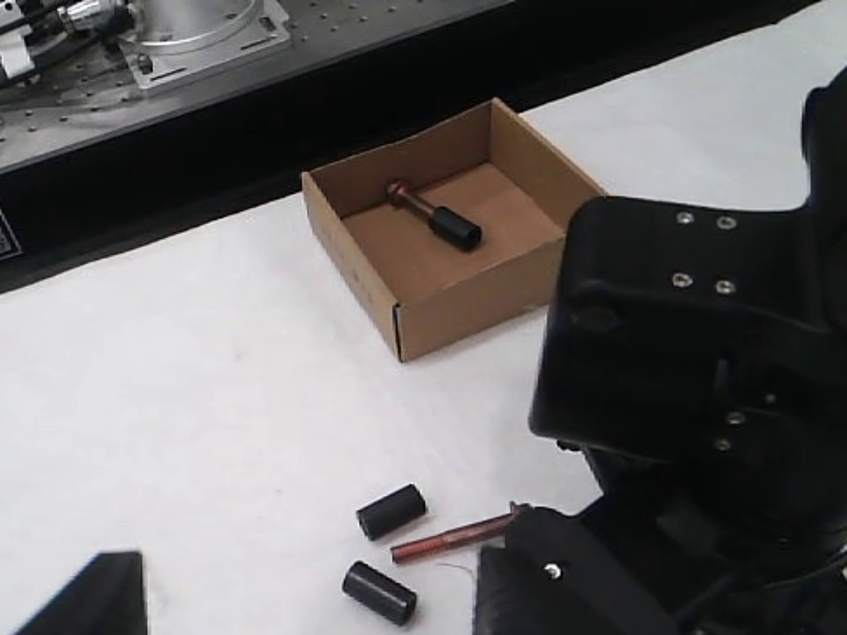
[INFO] the cardboard box span across: 159 millimetres.
[INFO] the cardboard box or the rust-coloured bolt @ (478, 533) farther away: The cardboard box.
